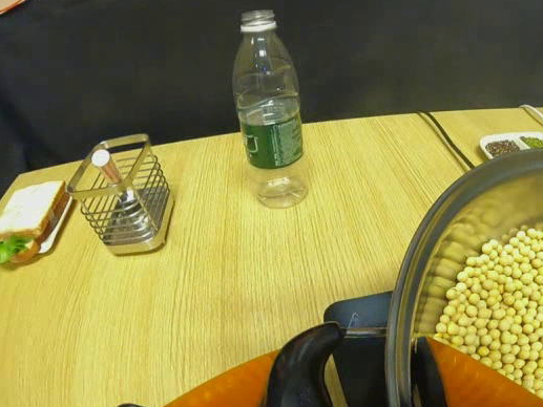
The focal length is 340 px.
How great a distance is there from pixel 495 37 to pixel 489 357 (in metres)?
0.622

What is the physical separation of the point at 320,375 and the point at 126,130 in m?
0.604

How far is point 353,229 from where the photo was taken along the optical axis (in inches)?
12.53

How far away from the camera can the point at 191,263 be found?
0.326 meters

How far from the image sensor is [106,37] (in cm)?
45.7

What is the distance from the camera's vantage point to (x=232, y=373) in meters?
0.118

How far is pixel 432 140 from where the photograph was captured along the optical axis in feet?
1.359

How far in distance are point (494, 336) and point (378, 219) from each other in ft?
0.623

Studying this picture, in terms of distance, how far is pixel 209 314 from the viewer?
0.913ft

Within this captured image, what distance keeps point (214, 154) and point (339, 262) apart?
0.889 ft

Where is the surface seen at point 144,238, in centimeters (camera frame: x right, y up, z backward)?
(-13.7, -4.2, -33.5)

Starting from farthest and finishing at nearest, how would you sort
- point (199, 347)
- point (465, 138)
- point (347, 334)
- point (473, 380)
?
point (465, 138)
point (199, 347)
point (347, 334)
point (473, 380)

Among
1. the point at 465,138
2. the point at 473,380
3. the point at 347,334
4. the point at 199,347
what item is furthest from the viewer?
the point at 465,138

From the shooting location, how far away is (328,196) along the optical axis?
362 millimetres

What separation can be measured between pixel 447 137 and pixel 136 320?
0.453 metres

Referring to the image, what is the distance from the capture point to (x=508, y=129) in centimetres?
40.4

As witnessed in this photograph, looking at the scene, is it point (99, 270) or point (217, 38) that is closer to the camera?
point (99, 270)

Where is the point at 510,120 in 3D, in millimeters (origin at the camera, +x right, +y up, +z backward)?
(386, 157, -426)

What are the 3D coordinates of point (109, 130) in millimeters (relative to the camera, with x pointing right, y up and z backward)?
(-323, 151, -583)

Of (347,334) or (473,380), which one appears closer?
(473,380)

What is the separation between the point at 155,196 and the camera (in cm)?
36.5

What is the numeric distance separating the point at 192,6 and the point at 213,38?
7.1cm

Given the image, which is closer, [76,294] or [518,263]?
[518,263]
